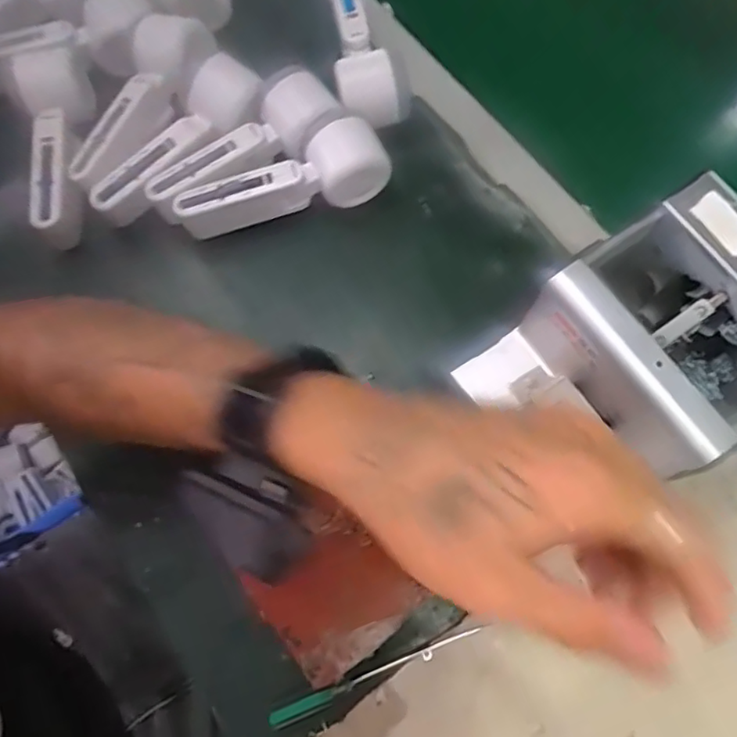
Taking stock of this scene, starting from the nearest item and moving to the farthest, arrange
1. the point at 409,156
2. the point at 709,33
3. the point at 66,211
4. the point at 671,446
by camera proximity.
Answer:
the point at 671,446, the point at 66,211, the point at 409,156, the point at 709,33

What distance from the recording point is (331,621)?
365mm

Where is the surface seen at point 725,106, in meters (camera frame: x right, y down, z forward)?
(0.550, -0.403, 0.933)

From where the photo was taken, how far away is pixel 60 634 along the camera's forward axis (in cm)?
48.8

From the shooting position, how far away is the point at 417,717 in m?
0.383

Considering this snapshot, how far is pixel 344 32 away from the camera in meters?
0.483

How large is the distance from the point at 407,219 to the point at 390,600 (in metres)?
0.297

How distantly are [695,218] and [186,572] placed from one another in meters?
0.383

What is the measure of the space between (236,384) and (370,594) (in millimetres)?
183

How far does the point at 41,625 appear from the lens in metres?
0.492

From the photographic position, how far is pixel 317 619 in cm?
36.5

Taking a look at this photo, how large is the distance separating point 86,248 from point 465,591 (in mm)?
402

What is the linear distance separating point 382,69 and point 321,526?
349 millimetres

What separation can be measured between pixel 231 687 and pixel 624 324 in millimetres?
326

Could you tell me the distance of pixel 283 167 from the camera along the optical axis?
1.505ft

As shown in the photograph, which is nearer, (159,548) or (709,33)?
(159,548)

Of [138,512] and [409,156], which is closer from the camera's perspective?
[138,512]

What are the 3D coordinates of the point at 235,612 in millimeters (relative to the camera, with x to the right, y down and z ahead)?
(-88, 162, 404)

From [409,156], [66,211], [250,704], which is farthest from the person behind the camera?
[409,156]

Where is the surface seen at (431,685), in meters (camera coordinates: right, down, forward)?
(0.040, 0.203, 0.388)

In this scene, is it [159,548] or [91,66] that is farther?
[91,66]

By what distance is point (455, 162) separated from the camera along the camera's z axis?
0.489 metres

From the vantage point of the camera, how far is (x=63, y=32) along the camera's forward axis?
482 mm
